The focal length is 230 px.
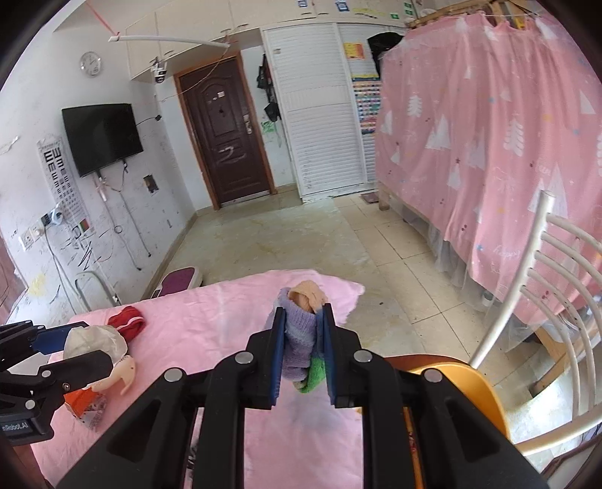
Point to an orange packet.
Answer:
(80, 398)

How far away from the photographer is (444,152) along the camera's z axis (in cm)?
101.6

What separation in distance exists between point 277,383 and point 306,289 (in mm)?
54

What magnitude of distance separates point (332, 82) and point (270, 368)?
2.506 metres

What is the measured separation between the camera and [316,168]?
233.0 cm

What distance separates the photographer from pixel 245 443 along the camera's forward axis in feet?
0.449

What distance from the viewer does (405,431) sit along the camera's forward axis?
0.144 ft

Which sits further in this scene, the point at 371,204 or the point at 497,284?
the point at 371,204

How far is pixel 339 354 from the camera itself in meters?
0.082

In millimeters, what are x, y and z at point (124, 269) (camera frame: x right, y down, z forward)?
(-1329, 100, 1353)

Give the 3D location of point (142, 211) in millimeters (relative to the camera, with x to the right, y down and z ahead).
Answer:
(-1446, -402, 1705)

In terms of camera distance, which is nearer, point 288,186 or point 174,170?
point 174,170

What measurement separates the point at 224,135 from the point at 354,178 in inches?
67.17

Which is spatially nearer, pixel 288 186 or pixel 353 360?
pixel 353 360

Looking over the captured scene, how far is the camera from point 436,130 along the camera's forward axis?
102.6 cm

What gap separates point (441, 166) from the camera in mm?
1067

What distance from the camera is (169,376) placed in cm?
6.3

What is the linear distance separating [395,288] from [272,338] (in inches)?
50.49
